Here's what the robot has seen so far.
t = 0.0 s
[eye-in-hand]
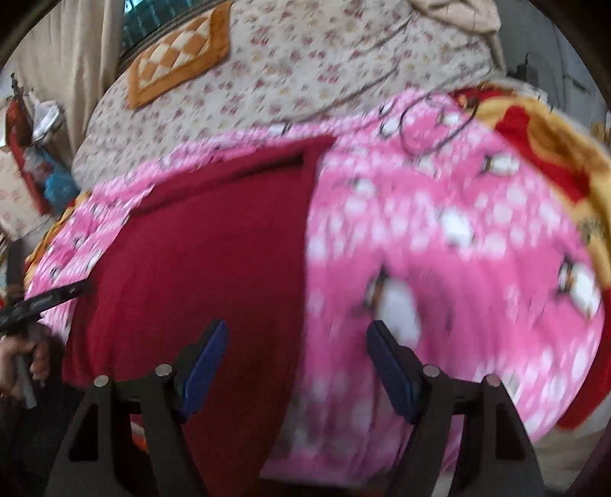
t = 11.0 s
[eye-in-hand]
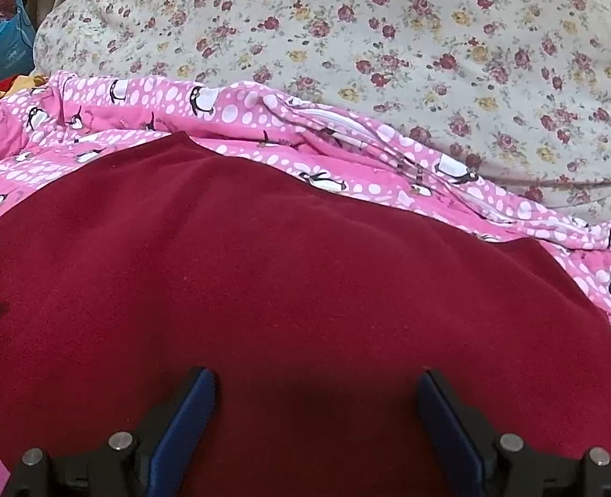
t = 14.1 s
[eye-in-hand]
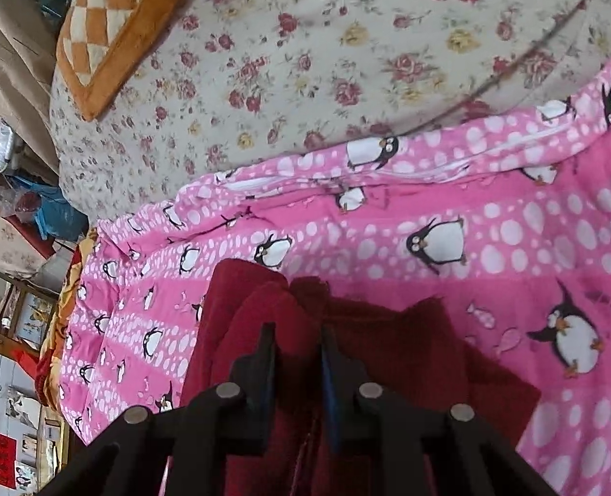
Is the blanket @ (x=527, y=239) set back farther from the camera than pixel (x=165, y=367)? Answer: no
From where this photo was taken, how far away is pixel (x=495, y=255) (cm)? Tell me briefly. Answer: I'd estimate 17.9 centimeters.
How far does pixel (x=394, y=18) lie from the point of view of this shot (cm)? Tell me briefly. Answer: The camera is 19.9 centimeters from pixel (x=394, y=18).
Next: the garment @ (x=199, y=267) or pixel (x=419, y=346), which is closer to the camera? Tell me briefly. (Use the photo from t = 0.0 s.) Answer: Pixel (x=419, y=346) is the nearer one.
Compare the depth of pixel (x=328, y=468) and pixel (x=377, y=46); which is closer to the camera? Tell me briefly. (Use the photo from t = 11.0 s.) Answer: Pixel (x=328, y=468) is closer to the camera.
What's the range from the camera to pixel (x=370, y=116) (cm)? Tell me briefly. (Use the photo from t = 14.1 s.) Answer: Close to 24.2 centimeters.
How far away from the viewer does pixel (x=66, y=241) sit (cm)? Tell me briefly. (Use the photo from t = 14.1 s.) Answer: About 100.3 centimeters.
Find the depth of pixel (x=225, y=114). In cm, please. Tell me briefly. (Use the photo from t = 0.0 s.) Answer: Estimated at 49.4 centimeters.
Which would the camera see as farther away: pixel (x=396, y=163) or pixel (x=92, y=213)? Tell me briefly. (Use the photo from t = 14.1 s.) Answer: It's pixel (x=92, y=213).
